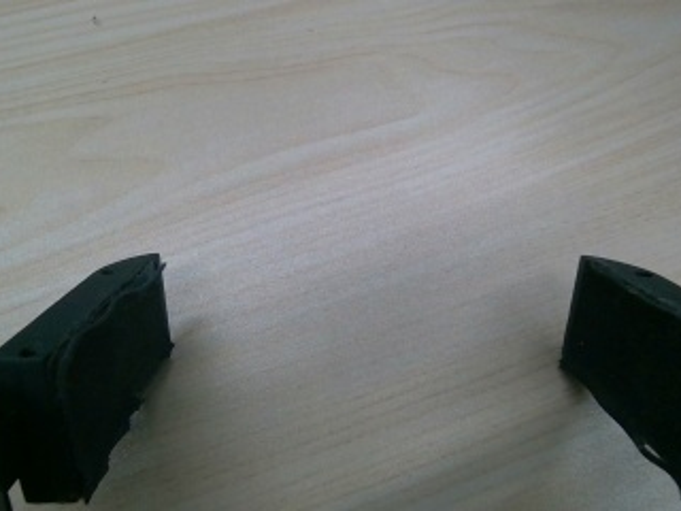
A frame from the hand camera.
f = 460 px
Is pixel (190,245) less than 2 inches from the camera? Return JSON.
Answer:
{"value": false}
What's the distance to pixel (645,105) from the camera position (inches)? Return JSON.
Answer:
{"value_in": 5.3}
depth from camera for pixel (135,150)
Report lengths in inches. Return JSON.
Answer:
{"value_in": 4.9}
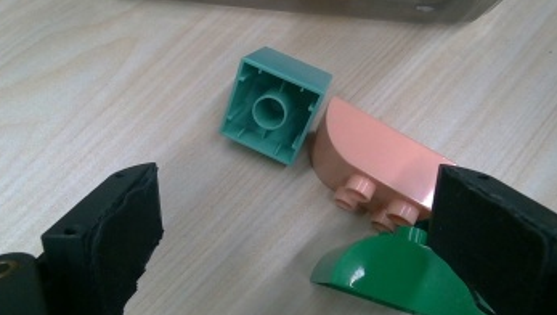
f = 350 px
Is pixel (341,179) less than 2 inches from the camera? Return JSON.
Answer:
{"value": false}
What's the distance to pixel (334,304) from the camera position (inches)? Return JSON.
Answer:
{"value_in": 5.1}
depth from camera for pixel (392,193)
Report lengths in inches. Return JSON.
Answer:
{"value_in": 4.5}
